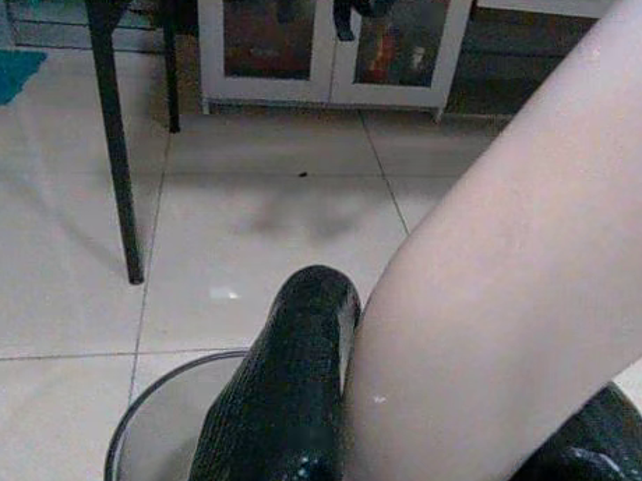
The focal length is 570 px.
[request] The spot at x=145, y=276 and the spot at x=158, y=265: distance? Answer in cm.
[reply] roughly 3.0 centimetres
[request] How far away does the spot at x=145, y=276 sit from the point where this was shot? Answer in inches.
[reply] Somewhere near 38.2 inches.
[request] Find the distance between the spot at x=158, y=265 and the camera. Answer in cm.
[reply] It's 98.8 centimetres away.
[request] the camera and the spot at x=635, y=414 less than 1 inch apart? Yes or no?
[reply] no
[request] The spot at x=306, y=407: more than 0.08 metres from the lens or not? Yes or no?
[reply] no
